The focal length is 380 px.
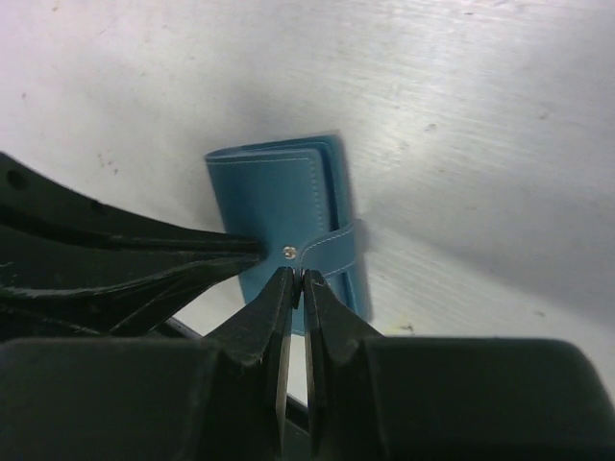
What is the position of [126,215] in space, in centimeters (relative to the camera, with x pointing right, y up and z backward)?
(-7.7, 0.6, -16.3)

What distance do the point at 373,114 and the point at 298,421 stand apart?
0.231 m

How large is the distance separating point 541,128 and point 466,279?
0.226 feet

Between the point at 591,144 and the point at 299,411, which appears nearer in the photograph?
the point at 591,144

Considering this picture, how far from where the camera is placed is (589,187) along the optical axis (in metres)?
0.129

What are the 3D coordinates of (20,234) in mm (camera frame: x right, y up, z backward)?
(-93, -2, -122)

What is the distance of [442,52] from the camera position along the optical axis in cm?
13.7

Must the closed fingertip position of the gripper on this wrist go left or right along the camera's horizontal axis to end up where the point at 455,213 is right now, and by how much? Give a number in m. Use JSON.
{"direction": "right", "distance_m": 0.066}

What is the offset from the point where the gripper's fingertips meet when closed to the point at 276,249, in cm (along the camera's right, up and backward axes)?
(-1.3, 0.8, -5.1)

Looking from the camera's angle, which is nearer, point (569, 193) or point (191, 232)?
point (569, 193)

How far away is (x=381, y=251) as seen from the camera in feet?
0.603

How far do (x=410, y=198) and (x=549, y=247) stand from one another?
56 millimetres

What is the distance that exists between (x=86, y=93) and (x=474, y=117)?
251 millimetres

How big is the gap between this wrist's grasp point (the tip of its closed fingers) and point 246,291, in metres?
0.093

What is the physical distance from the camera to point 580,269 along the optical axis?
0.460 feet

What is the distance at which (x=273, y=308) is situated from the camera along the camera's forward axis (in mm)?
99

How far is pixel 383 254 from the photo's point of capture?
0.184 meters

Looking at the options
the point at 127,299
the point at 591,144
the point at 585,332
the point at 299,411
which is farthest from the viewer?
the point at 299,411

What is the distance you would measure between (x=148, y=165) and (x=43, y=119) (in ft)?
0.414

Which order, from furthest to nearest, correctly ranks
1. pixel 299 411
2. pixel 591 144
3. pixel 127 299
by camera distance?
1. pixel 299 411
2. pixel 127 299
3. pixel 591 144

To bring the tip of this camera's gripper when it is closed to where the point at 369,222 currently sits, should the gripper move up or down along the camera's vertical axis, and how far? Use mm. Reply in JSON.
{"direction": "up", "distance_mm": 22}

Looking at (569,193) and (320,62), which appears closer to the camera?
(569,193)

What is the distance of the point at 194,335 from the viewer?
1.012 feet

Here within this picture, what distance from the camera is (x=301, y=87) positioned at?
0.173 metres

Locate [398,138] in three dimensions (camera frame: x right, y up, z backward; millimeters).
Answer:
(39, 38, -158)

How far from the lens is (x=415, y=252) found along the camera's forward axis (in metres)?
0.174

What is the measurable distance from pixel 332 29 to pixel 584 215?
11.9 centimetres
